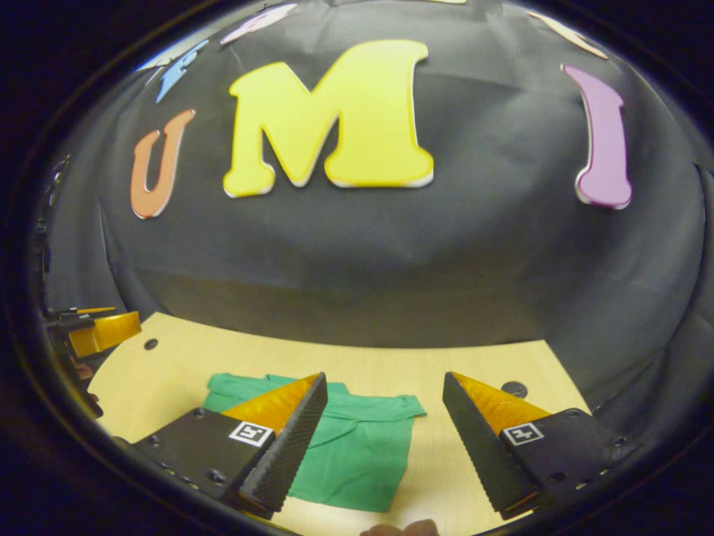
In camera coordinates, the spot at pixel (217, 201) has a depth of 36.5 centimetres.
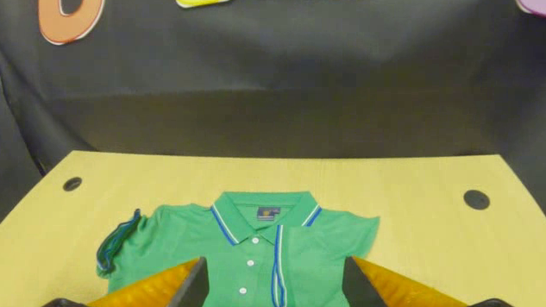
In camera coordinates, the spot at pixel (367, 1) has a depth of 32.9 centimetres.
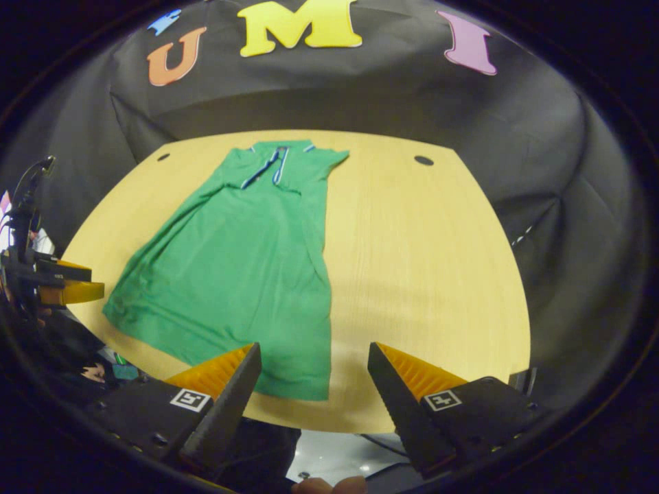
In camera coordinates, the spot at pixel (156, 205) has a depth of 37.1 centimetres.
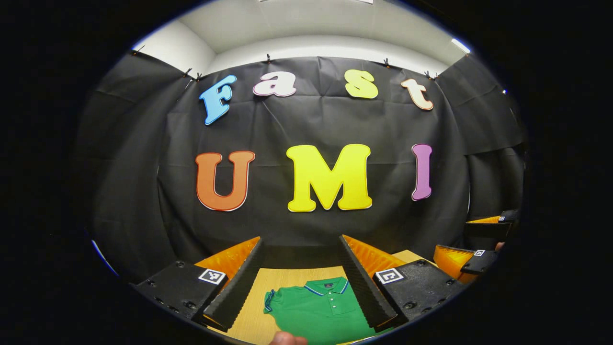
In camera coordinates, the spot at pixel (283, 254) has a depth of 56.5 centimetres.
